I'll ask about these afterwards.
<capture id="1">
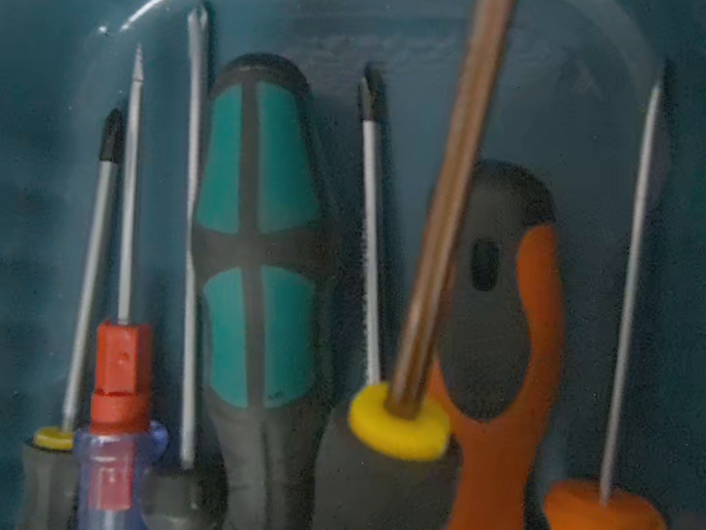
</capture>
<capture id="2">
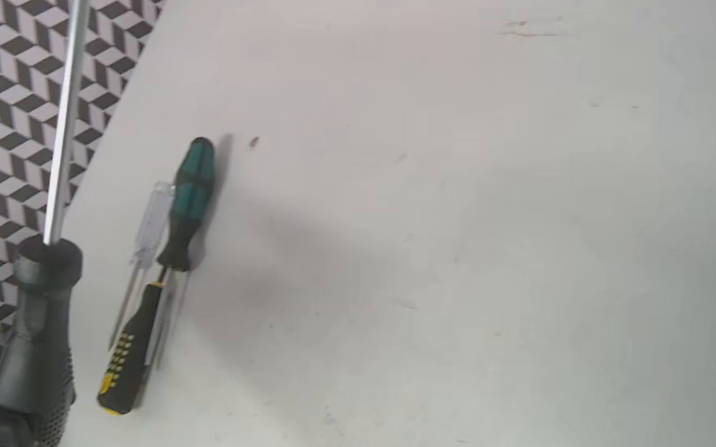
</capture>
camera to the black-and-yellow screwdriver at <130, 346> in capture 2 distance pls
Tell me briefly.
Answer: About 34.3 centimeters.
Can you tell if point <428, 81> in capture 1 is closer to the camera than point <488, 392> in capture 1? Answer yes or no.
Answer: no
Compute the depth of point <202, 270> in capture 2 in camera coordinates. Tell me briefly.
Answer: 35.2 centimeters or so.
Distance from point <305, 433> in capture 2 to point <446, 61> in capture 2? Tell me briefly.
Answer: About 18.9 centimeters, straight-line.
